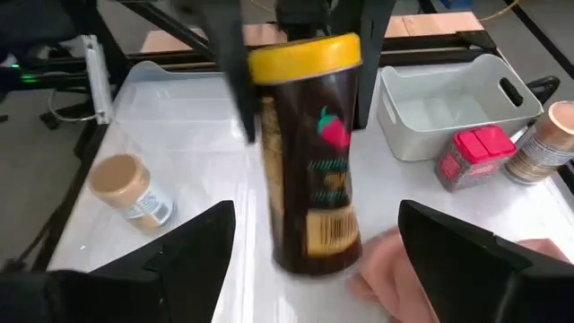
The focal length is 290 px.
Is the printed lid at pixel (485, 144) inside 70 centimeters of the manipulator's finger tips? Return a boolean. True
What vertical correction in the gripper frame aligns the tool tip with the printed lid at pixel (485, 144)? Down: 5.2 centimeters
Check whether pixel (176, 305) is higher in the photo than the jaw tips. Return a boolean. False
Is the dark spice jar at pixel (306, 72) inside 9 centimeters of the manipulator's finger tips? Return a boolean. True
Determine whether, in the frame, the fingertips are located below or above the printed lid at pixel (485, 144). Below
